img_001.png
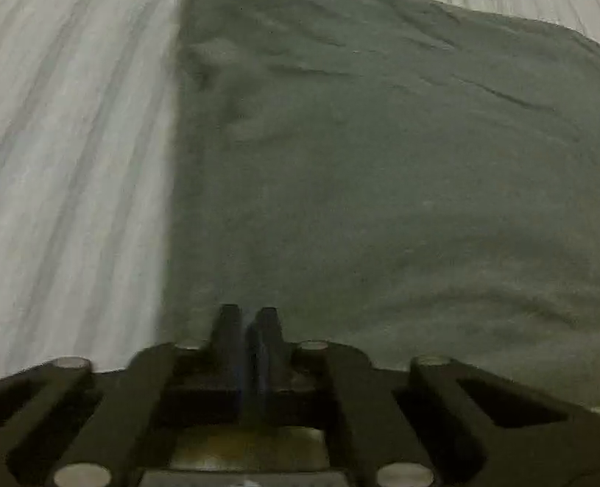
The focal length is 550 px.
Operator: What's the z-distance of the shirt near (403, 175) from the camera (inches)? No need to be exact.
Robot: 8
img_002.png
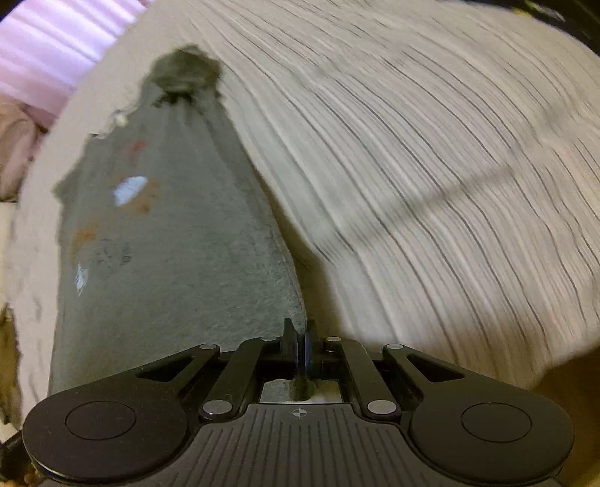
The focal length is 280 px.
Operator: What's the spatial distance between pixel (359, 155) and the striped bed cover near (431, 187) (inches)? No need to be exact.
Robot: 2
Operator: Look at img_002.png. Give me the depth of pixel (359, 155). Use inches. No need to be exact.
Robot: 7
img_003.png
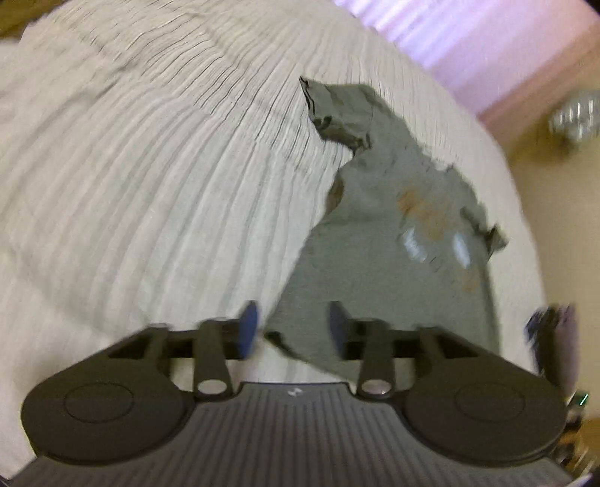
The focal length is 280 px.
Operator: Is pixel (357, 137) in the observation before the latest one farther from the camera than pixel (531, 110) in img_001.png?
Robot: no
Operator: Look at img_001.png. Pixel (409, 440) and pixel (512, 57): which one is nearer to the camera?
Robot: pixel (409, 440)
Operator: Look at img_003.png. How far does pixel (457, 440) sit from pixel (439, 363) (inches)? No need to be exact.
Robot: 1
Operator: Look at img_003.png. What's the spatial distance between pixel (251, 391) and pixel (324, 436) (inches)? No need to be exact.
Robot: 1
